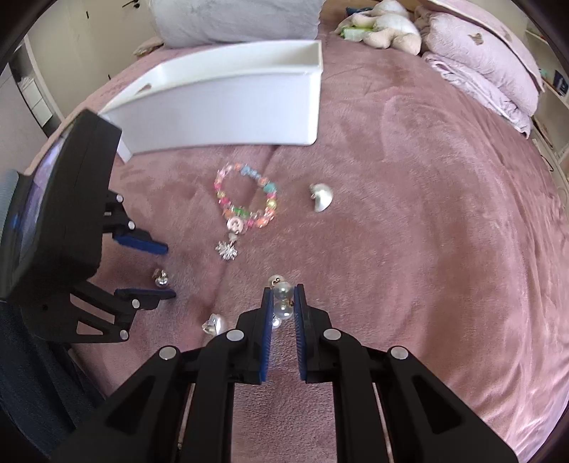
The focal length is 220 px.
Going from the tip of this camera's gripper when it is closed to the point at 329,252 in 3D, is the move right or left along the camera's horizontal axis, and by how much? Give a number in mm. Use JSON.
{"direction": "right", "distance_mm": 35}

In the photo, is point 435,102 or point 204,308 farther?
point 435,102

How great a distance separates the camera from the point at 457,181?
197 millimetres

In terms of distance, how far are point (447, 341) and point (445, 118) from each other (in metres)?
0.350

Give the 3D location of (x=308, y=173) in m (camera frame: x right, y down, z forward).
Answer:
(0.024, -0.063, 0.213)

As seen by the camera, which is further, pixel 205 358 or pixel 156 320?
pixel 156 320

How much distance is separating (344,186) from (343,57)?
0.454m

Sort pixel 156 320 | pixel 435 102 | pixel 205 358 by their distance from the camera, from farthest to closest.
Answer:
1. pixel 435 102
2. pixel 156 320
3. pixel 205 358

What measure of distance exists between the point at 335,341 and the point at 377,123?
0.925 feet

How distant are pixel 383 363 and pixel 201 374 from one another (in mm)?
62

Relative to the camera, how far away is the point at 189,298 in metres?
0.169

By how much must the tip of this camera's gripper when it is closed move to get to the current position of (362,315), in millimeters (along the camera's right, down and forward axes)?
(57, 22, 20)

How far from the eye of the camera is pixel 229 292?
17.0 cm

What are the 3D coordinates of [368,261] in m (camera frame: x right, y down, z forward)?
(0.068, 0.020, 0.167)

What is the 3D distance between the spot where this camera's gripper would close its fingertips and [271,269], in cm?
4.7

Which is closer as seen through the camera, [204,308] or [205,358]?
[205,358]

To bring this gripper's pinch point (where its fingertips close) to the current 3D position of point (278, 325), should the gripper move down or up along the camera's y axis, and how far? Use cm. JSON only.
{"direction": "down", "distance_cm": 2.7}

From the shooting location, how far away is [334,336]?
74mm

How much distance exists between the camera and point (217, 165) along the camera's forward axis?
0.231 meters

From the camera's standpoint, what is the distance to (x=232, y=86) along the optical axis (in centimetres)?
16.8

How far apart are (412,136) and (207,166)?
0.269 meters

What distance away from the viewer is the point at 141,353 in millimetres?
146

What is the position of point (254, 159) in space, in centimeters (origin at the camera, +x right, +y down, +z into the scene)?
(-3.4, -8.7, 23.4)

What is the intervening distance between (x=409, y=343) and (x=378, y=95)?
0.354 metres

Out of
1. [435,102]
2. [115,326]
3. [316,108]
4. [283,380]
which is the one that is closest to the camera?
[115,326]

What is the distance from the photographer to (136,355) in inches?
5.71

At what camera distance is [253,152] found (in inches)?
9.41
